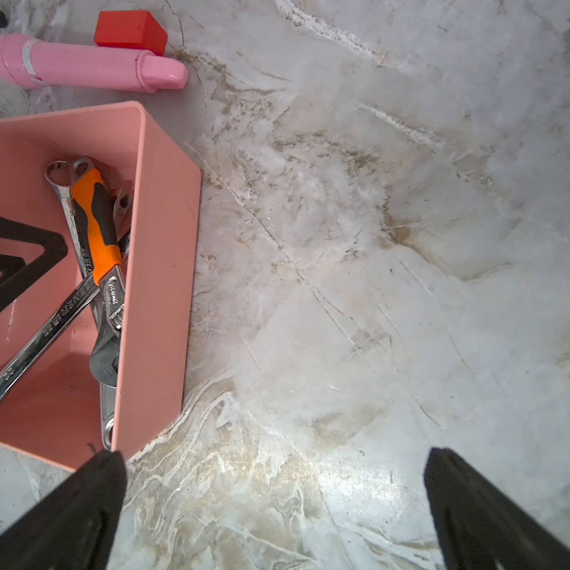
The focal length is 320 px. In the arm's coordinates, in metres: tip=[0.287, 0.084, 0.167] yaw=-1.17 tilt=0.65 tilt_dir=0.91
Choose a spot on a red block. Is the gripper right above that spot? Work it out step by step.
Red block: at (127, 28)
Going straight down, the gripper lands at: (349, 376)
Gap right in the image ≈ -0.187 m
Gap up in the image ≈ 0.279 m
Image right, in the arm's axes = (cos(yaw), sin(yaw)) = (cos(-1.17), sin(-1.17)) = (0.390, -0.921)
Image up, in the arm's axes = (-sin(yaw), cos(yaw)) = (0.921, 0.390)
Move = gap right · image right + gap up · image up = -0.187 · (0.390, -0.921) + 0.279 · (0.921, 0.390) = (0.184, 0.281) m
New position = tip + move = (0.287, 0.084) + (0.184, 0.281) = (0.471, 0.365) m
Length of the move = √(0.184² + 0.281²) = 0.336 m
Lined up (within 0.02 m)? 0.336 ≥ 0.02, so no
